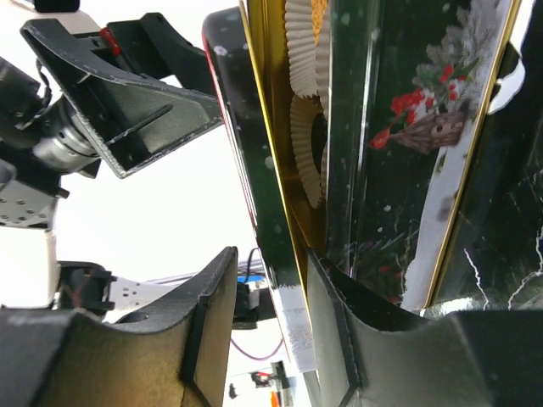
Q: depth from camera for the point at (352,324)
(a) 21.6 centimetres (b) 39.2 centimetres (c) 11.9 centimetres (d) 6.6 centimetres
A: (d)
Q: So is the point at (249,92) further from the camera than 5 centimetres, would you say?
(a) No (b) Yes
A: (b)
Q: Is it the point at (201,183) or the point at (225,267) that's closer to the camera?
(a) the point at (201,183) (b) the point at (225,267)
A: (b)
